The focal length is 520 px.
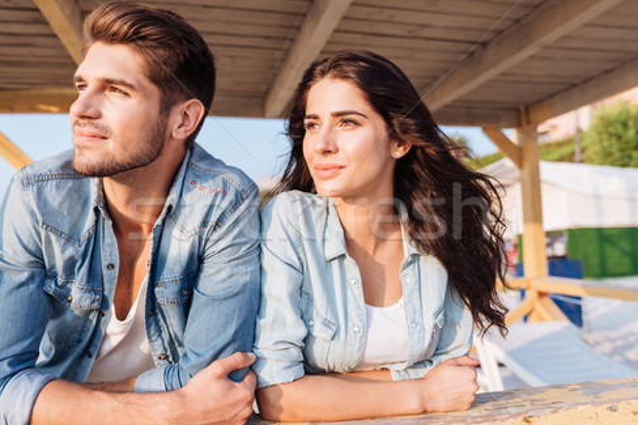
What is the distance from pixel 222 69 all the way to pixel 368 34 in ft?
3.73

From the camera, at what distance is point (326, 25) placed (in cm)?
265

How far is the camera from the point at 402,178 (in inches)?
71.3

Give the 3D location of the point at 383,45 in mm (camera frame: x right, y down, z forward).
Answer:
(436, -1128, 3519)

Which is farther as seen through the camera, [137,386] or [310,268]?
[310,268]

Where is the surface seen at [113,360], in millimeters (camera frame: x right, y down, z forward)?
(-570, 409, 1428)

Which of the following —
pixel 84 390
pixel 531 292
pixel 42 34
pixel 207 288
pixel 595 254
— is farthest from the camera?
pixel 595 254

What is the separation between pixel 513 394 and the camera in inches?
48.2

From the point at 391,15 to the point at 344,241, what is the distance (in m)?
2.05

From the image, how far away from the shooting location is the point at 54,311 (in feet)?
4.28

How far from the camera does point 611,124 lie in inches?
1104

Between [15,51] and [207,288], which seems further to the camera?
[15,51]

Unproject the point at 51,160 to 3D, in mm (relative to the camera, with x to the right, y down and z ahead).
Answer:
(-698, -137, 1345)

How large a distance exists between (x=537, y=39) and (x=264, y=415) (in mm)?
2753

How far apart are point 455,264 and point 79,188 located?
3.52 feet

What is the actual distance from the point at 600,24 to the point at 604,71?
940 mm

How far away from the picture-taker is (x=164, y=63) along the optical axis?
1367 mm

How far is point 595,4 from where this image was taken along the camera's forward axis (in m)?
2.62

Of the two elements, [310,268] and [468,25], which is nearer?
[310,268]

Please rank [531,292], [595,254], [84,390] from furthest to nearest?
[595,254] > [531,292] > [84,390]

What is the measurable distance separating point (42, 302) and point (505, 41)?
3.10m

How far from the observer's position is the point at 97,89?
4.19 ft

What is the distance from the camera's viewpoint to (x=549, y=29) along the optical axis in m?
2.94
